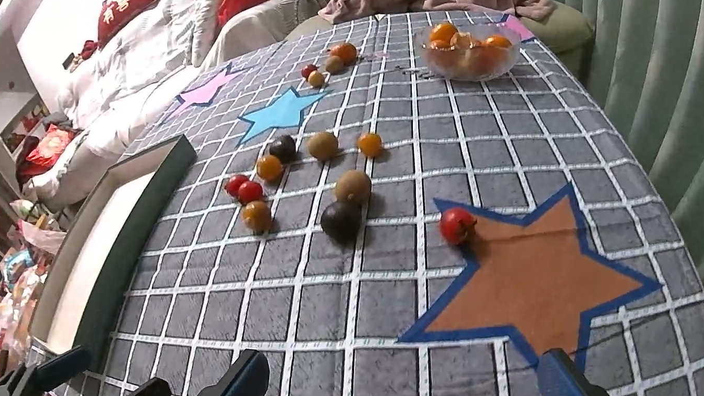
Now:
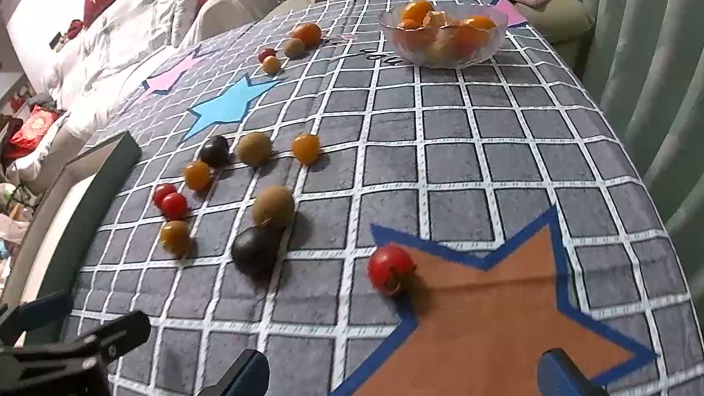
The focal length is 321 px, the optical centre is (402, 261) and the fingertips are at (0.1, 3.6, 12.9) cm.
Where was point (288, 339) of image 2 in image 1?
[377, 282]
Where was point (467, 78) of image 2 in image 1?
[491, 88]
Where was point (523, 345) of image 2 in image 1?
[560, 277]
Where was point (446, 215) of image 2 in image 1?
[490, 190]
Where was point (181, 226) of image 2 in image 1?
[263, 206]
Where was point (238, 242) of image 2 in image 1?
[327, 213]
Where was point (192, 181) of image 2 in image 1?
[265, 172]
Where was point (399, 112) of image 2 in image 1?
[441, 117]
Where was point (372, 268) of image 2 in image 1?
[443, 225]
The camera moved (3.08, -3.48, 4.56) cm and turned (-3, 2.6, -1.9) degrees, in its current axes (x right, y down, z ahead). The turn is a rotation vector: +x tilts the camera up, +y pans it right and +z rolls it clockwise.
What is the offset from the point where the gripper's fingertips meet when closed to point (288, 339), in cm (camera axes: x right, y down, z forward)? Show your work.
Same point in image 1: (377, 282)
Lens distortion: too large to triangulate
Depth by eye ≈ 14.4 cm
Right of the camera ≈ -5.5 cm
Down from the camera ≈ 3.7 cm
From the fingertips = (right, down, depth) - fingertips = (-5.5, 3.7, 14.4) - (0.1, 3.6, 12.9) = (-5.6, 0.1, 1.5) cm
Is that point where the fingertips would close? no
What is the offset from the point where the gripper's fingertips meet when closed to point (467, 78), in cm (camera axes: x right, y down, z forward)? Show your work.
Same point in image 1: (491, 88)
Lens distortion: too large to triangulate
Depth by eye ≈ 25.3 cm
Right of the camera ≈ 6.0 cm
Down from the camera ≈ -16.6 cm
From the fingertips = (right, down, depth) - fingertips = (6.0, -16.6, 25.3) - (0.1, 3.6, 12.9) = (5.9, -20.2, 12.4) cm
Is that point where the fingertips would close? no
